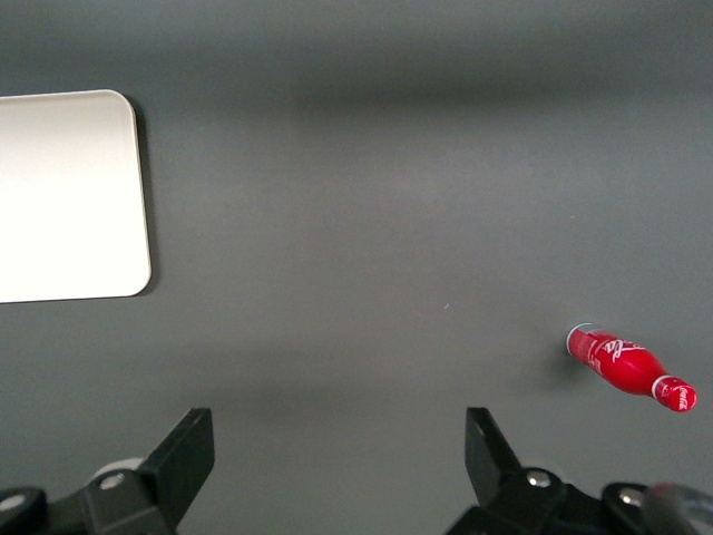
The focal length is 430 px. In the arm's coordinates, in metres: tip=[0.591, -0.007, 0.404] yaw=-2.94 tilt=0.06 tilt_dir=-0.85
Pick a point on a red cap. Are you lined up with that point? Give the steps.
Red cap: pixel (672, 390)
Where the gripper would land: (364, 284)
Error right in the picture ≈ 0.275 m
Error up in the picture ≈ -0.077 m
Picture right, in the arm's axes = (cos(yaw), sin(yaw)) = (cos(-2.94), sin(-2.94)) = (-0.980, -0.200)
Picture up, in the arm's axes = (-sin(yaw), cos(yaw)) = (0.200, -0.980)
Move = error right × picture right + error up × picture up = 0.275 × (-0.980, -0.200) + (-0.077) × (0.200, -0.980) = (-0.285, 0.020) m
Target = tip + move = (0.591, -0.007) + (-0.285, 0.020) = (0.306, 0.013) m
Distance to move = √((-0.285)² + 0.020²) = 0.286 m
Lined up (within 0.02 m)? 0.286 ≥ 0.02, so no
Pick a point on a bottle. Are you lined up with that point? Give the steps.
Bottle: pixel (630, 367)
Where the gripper would land: (364, 284)
Error right in the picture ≈ 0.269 m
Error up in the picture ≈ -0.072 m
Picture right, in the arm's axes = (cos(yaw), sin(yaw)) = (cos(-2.94), sin(-2.94)) = (-0.980, -0.200)
Picture up, in the arm's axes = (-sin(yaw), cos(yaw)) = (0.200, -0.980)
Move = error right × picture right + error up × picture up = 0.269 × (-0.980, -0.200) + (-0.072) × (0.200, -0.980) = (-0.278, 0.017) m
Target = tip + move = (0.591, -0.007) + (-0.278, 0.017) = (0.313, 0.010) m
Distance to move = √((-0.278)² + 0.017²) = 0.279 m
Lined up (within 0.02 m)? 0.279 ≥ 0.02, so no
